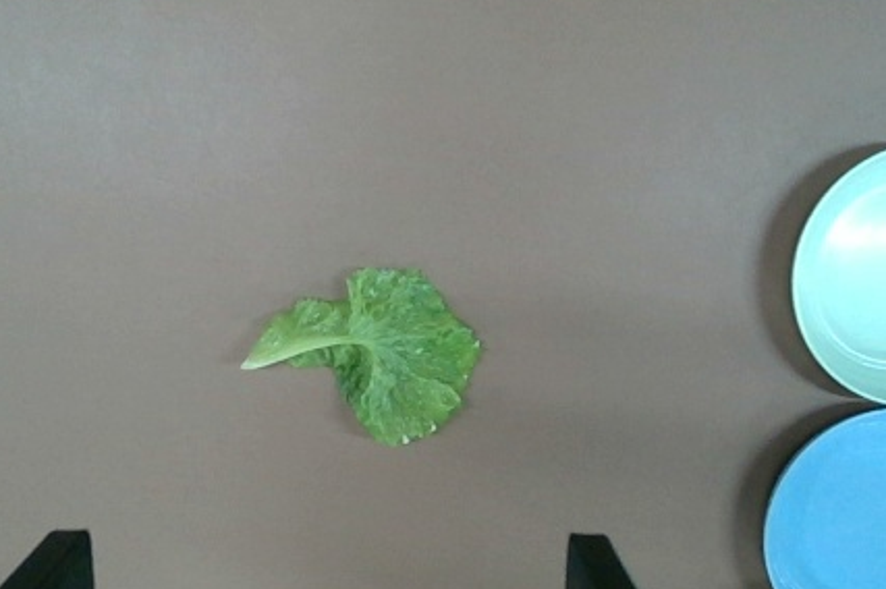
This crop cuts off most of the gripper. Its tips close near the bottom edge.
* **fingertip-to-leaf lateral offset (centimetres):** right 2.7
